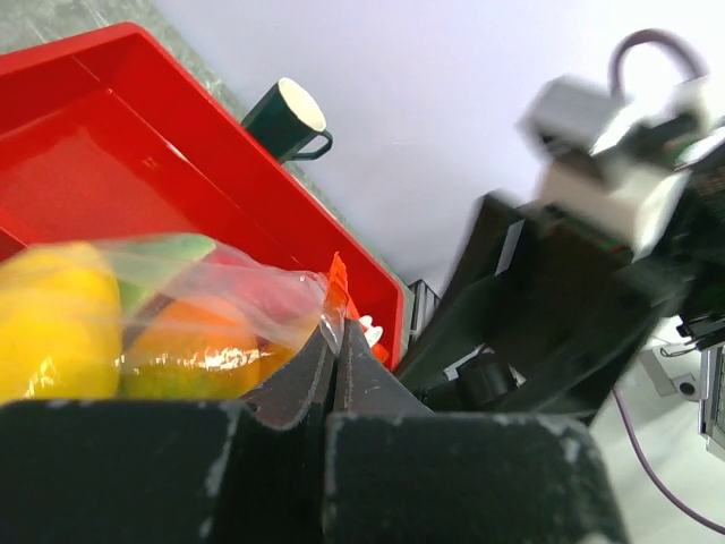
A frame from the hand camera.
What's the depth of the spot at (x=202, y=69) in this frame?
660 millimeters
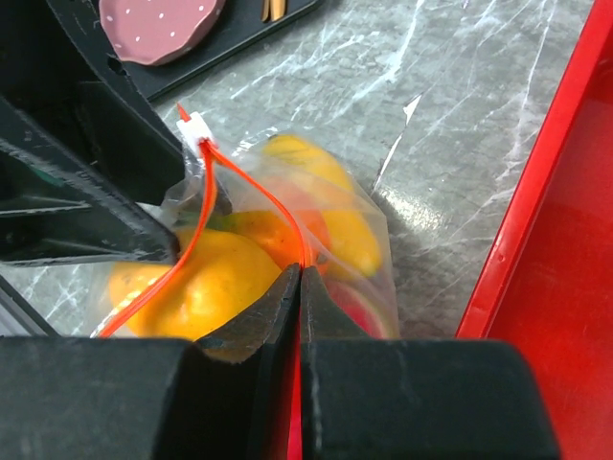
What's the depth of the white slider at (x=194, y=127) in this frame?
144 millimeters
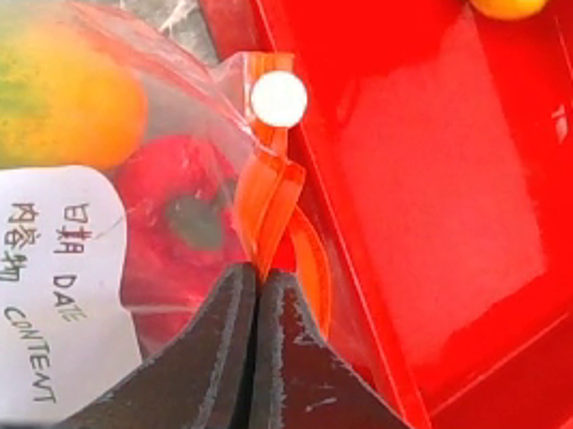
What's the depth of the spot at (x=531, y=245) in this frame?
531 millimeters
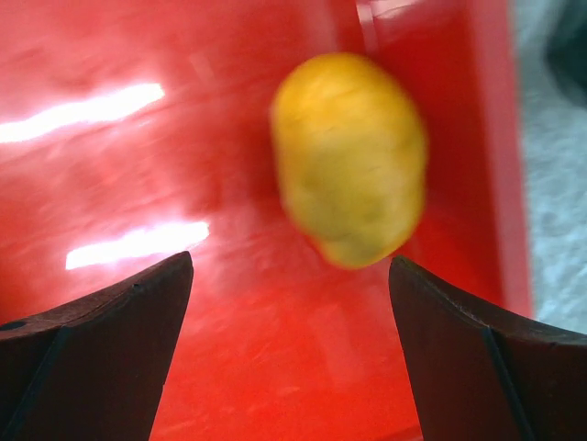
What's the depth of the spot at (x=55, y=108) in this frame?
167 millimeters
